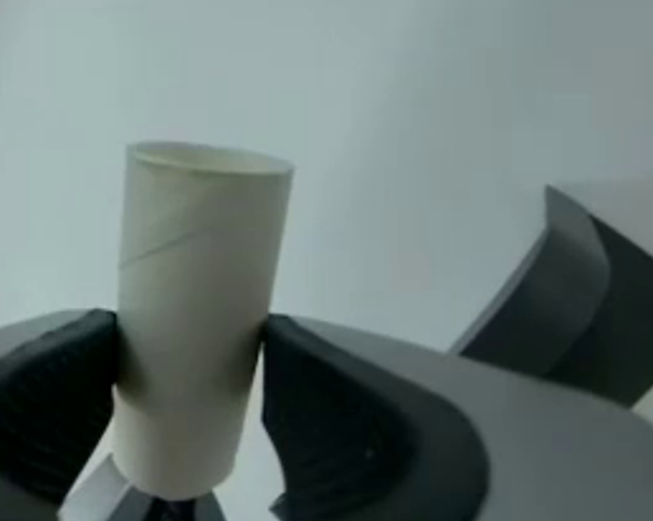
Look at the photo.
Looking at this photo, what's the depth of the empty cardboard tube at (191, 266)?
Answer: 3.8 in
Which of the spot at (469, 44) or the spot at (64, 233) is the shorter distance from the camera?
Answer: the spot at (469, 44)
Compute the norm of the vector from the empty cardboard tube at (191, 266) to the spot at (416, 72).
Answer: 6.2 in
Which is the more distant of the spot at (416, 72) and the spot at (413, 314)?
Answer: the spot at (413, 314)
In the actual world, the spot at (456, 127) is how far from the spot at (413, 314)?
Answer: 4.1 in
the spot at (388, 6) further than 4 in from cam
Answer: yes
